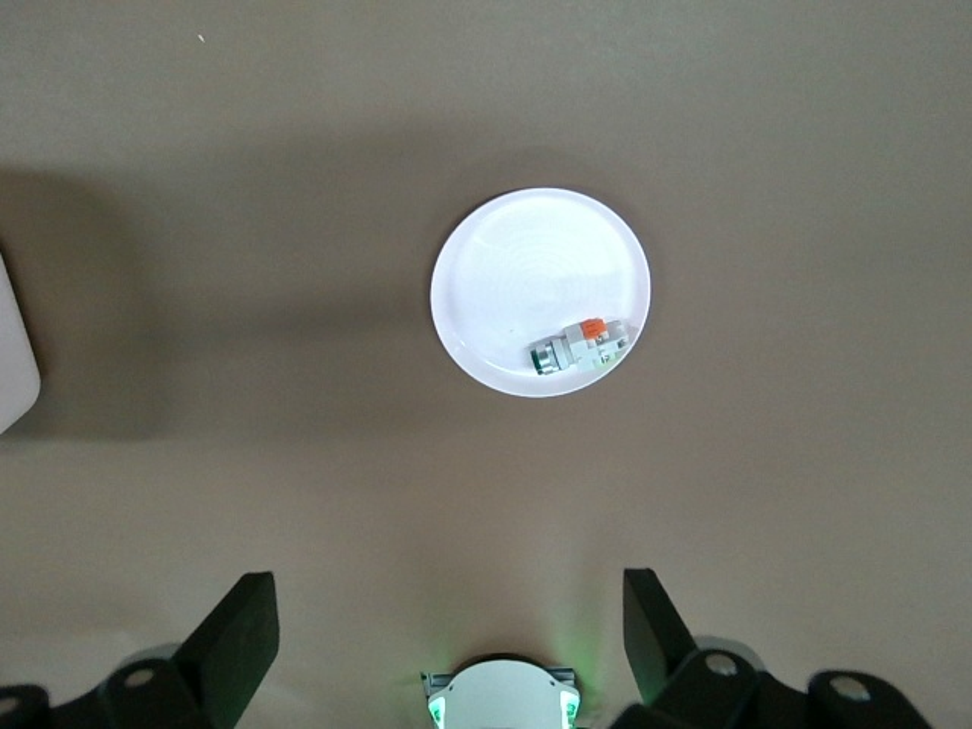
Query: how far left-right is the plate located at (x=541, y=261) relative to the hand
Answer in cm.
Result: I'd say 5.8 centimetres right.
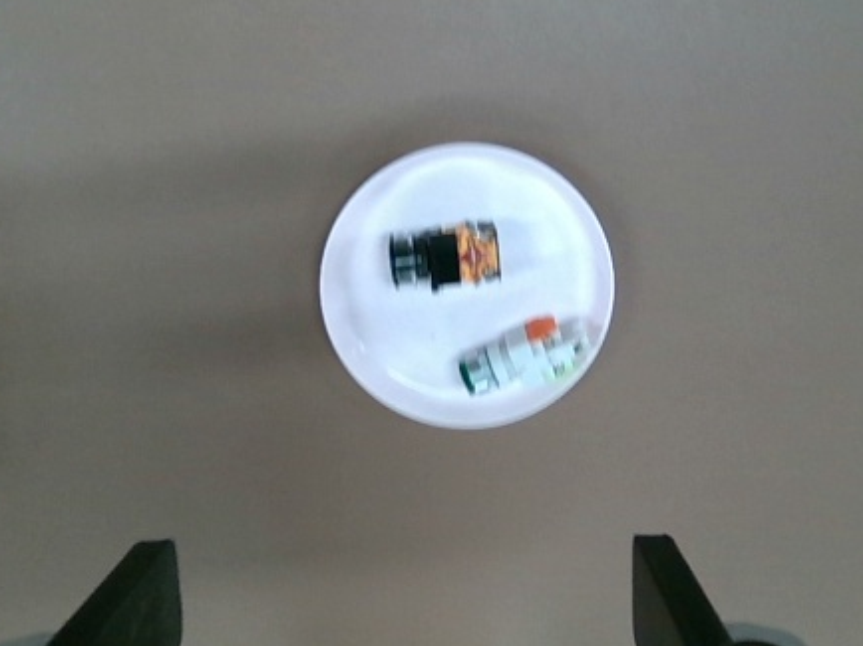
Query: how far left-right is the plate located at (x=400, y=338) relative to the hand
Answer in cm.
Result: I'd say 2.2 centimetres left.
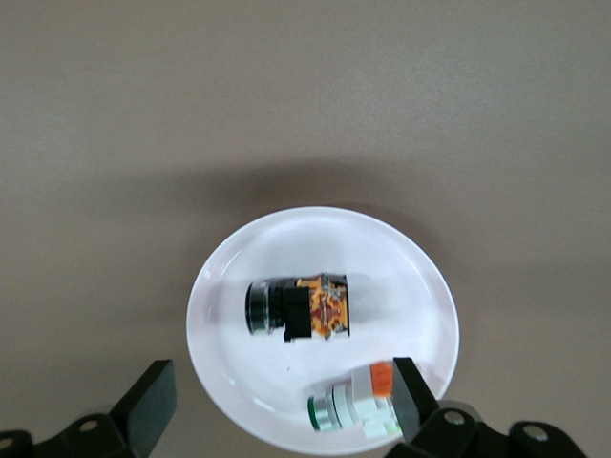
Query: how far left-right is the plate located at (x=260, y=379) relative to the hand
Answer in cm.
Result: I'd say 2.4 centimetres left.
